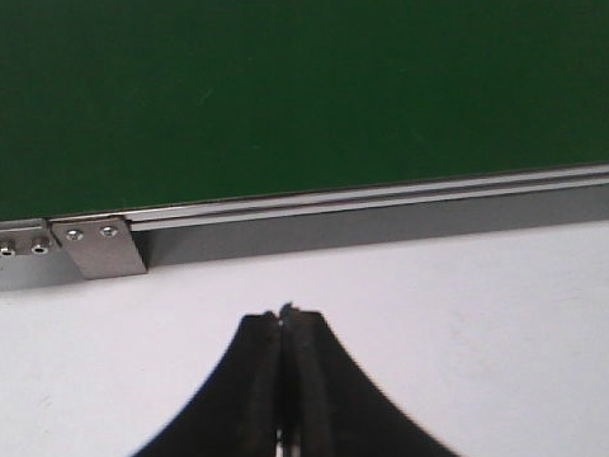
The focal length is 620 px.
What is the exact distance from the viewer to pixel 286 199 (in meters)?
0.30

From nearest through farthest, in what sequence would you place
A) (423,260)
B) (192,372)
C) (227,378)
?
(227,378) < (192,372) < (423,260)

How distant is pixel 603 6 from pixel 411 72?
0.12m

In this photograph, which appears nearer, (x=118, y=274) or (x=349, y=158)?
(x=349, y=158)

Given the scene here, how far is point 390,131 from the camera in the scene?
31.7 cm

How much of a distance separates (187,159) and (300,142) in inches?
2.23

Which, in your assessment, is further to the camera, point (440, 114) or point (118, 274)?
point (118, 274)

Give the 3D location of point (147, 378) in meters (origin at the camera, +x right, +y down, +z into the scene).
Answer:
(-0.082, 0.078, 0.326)

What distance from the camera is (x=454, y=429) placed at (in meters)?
0.33

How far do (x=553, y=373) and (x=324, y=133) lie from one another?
17.7 centimetres

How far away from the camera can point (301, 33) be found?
342mm

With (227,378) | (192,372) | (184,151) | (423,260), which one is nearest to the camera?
(227,378)

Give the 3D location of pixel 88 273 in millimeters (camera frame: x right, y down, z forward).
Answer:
(-117, 24, 336)

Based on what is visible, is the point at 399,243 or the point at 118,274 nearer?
the point at 118,274

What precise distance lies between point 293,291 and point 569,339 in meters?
0.15

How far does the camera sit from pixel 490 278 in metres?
0.36

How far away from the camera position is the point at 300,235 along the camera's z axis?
36.8 cm

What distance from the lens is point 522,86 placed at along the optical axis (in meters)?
0.33

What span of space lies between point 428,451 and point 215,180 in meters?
0.24

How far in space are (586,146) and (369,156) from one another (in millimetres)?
108

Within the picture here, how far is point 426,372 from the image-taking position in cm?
33.8

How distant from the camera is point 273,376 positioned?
0.09 meters

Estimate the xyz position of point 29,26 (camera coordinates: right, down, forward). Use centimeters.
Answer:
(-14.9, -11.0, 33.4)
